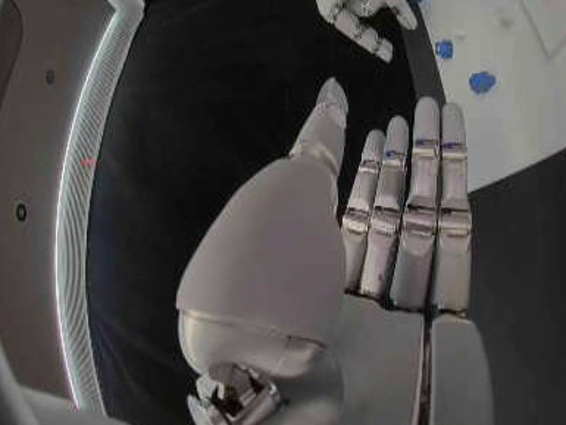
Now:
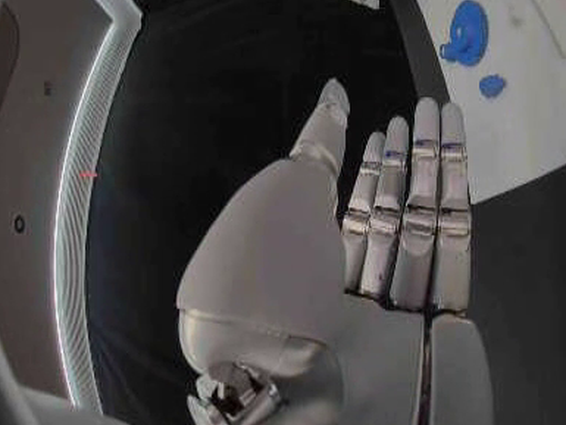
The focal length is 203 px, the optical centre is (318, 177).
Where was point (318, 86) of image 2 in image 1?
[317, 84]
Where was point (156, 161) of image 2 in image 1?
[157, 150]
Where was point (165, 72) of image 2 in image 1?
[167, 63]
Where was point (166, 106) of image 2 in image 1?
[168, 96]
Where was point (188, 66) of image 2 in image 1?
[190, 57]
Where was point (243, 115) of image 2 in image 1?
[244, 106]
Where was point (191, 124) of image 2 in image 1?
[193, 114]
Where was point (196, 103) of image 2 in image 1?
[198, 94]
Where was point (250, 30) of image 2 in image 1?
[252, 22]
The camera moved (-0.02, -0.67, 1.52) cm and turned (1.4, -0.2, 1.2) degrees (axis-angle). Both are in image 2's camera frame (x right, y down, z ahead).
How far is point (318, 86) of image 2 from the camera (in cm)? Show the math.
Same point in image 1: (317, 84)
Lens distortion: too large to triangulate
Depth ~ 77.1 cm
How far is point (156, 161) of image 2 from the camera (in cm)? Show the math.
Same point in image 1: (157, 150)
Lens distortion: too large to triangulate
Depth ~ 80.0 cm
